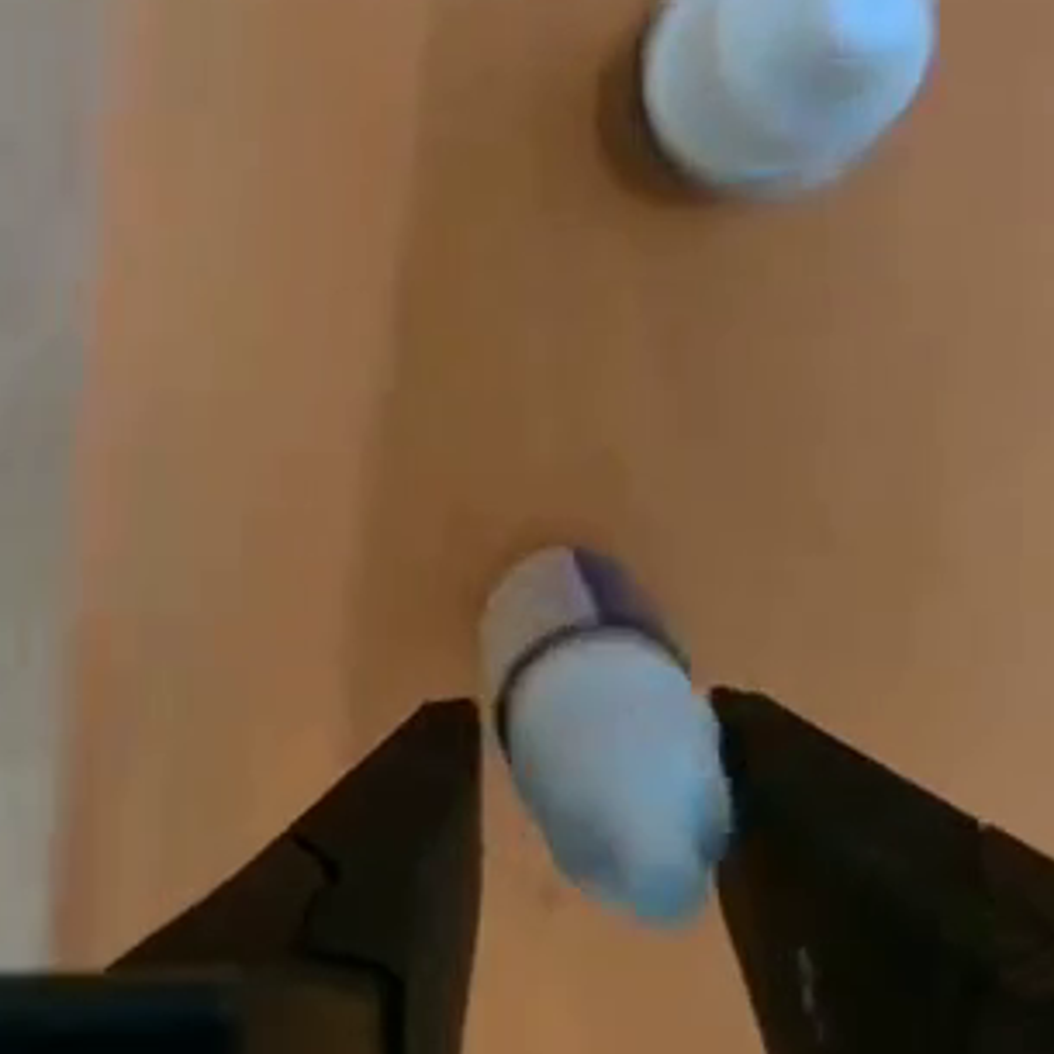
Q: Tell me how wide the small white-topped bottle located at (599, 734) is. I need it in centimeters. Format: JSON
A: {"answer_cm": 1.7}
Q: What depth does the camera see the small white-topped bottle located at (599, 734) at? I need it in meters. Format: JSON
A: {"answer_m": 0.091}
